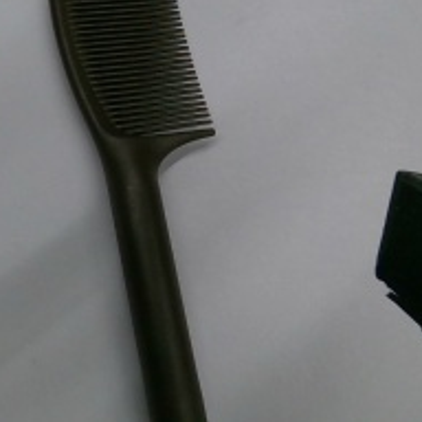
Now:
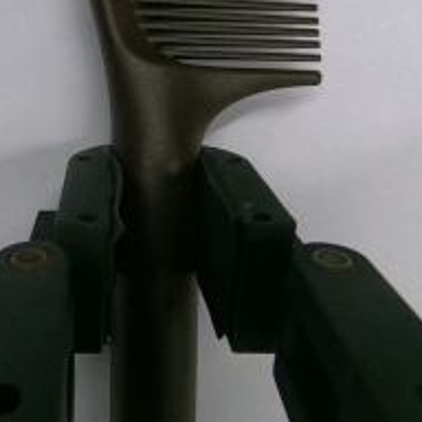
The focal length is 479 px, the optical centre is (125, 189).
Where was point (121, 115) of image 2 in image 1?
[107, 169]
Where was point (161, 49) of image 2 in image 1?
[124, 131]
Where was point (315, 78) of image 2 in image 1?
[211, 132]
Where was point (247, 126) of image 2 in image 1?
[182, 171]
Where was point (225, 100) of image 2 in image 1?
[163, 154]
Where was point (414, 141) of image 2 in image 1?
[283, 167]
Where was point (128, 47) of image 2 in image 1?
[105, 131]
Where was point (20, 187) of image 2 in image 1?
[53, 223]
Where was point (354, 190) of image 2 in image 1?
[254, 200]
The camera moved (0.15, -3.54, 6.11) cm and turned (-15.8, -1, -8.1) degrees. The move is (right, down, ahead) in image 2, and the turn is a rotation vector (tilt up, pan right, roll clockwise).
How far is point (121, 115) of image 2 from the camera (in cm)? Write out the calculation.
Same point in image 1: (107, 169)
Lens distortion: small
Without the rotation = (107, 169) rotated by (15.8, 1, 8.1) degrees = (128, 30)
Shift in y = 30 - 115 = -85 px
Pixels from centre = 30 - 189 = -159 px
Depth = (focal length * move down - pixels from centre * move ahead) / shift = (479 * (-3.54) - (-159) * 6.11) / (-85) = (-1695.66 - (-971.49)) / (-85) = -724.17 / (-85) = 8.5 cm
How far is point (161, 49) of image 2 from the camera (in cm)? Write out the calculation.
Same point in image 1: (124, 131)
Lens distortion: small
Without the rotation = (124, 131) rotated by (15.8, 1, 8.1) degrees = (151, -10)
Shift in y = -10 - 49 = -59 px
Pixels from centre = -10 - 189 = -199 px
Depth = (focal length * move down - pixels from centre * move ahead) / shift = (479 * (-3.54) - (-199) * 6.11) / (-59) = (-1695.66 - (-1215.89)) / (-59) = -479.77 / (-59) = 8.1 cm
